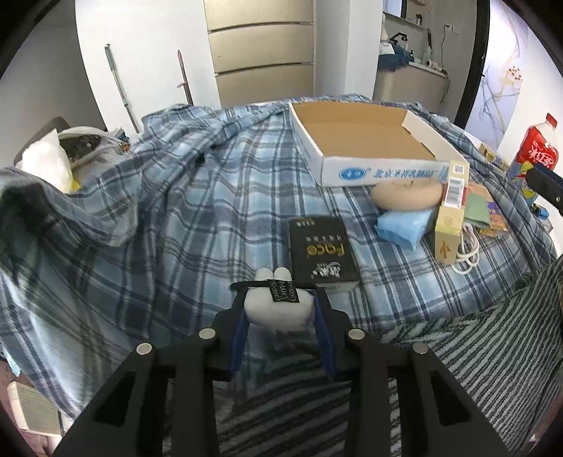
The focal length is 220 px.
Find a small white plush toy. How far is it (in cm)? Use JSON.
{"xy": [278, 311], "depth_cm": 10.2}
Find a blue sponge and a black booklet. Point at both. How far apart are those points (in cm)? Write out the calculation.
Blue sponge: pixel (405, 225), depth ≈ 15.8 cm
Black booklet: pixel (320, 250), depth ≈ 16.2 cm
Difference across the image ≈ 7.5 cm
Depth difference = 16.2 - 15.8 = 0.4 cm
Distance = √(difference across the image² + depth difference²) = √(7.5² + 0.4²) = 7.5 cm
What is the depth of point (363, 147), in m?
0.288
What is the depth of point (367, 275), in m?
0.163
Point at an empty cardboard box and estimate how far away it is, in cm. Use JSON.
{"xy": [369, 141], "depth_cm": 29.9}
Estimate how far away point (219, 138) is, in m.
0.290
